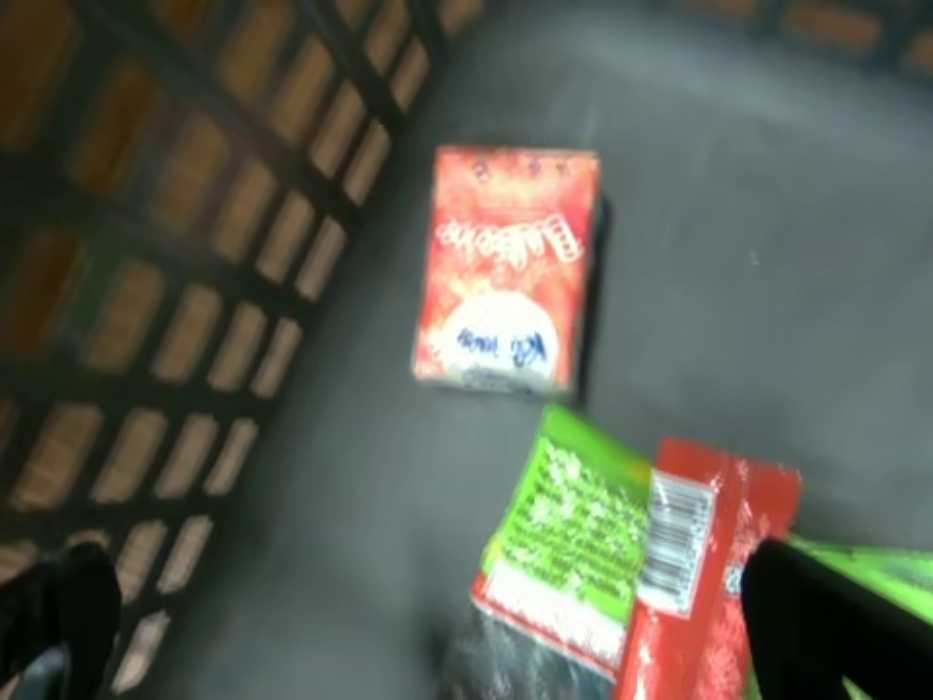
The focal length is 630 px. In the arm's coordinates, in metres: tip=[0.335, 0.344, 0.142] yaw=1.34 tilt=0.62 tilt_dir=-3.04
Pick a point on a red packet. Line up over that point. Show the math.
Red packet: pixel (516, 193)
Spot straight below the gripper: (509, 497)
Gap right in the picture ≈ 0.004 m
Gap up in the picture ≈ 0.096 m
Picture right, in the arm's axes = (cos(yaw), sin(yaw)) = (cos(1.34), sin(1.34)) = (0.229, 0.973)
Picture up, in the arm's axes = (-sin(yaw), cos(yaw)) = (-0.973, 0.229)
Move = gap right × picture right + gap up × picture up = 0.004 × (0.229, 0.973) + 0.096 × (-0.973, 0.229) = (-0.092, 0.026) m
New position = tip + move = (0.335, 0.344) + (-0.092, 0.026) = (0.243, 0.370) m
Length of the move = √((-0.092)² + 0.026²) = 0.096 m
Lined up already (within 0.02 m)? 0.096 ≥ 0.02, so no
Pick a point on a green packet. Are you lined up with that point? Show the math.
Green packet: pixel (562, 555)
Spot straight below the gripper: (509, 497)
Gap right in the picture ≈ 0.017 m
Gap up in the picture ≈ -0.015 m
Picture right, in the arm's axes = (cos(yaw), sin(yaw)) = (cos(1.34), sin(1.34)) = (0.229, 0.973)
Picture up, in the arm's axes = (-sin(yaw), cos(yaw)) = (-0.973, 0.229)
Move = gap right × picture right + gap up × picture up = 0.017 × (0.229, 0.973) + (-0.015) × (-0.973, 0.229) = (0.018, 0.013) m
New position = tip + move = (0.335, 0.344) + (0.018, 0.013) = (0.353, 0.357) m
Length of the move = √(0.018² + 0.013²) = 0.022 m
Lined up (within 0.02 m)? 0.022 ≥ 0.02, so no
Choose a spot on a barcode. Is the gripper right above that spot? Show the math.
Barcode: pixel (679, 508)
Spot straight below the gripper: (509, 497)
Gap right in the picture ≈ 0.048 m
Gap up in the picture ≈ 0.003 m
Picture right, in the arm's axes = (cos(yaw), sin(yaw)) = (cos(1.34), sin(1.34)) = (0.229, 0.973)
Picture up, in the arm's axes = (-sin(yaw), cos(yaw)) = (-0.973, 0.229)
Move = gap right × picture right + gap up × picture up = 0.048 × (0.229, 0.973) + 0.003 × (-0.973, 0.229) = (0.008, 0.047) m
New position = tip + move = (0.335, 0.344) + (0.008, 0.047) = (0.343, 0.391) m
Length of the move = √(0.008² + 0.047²) = 0.048 m
Lined up (within 0.02 m)? 0.048 ≥ 0.02, so no
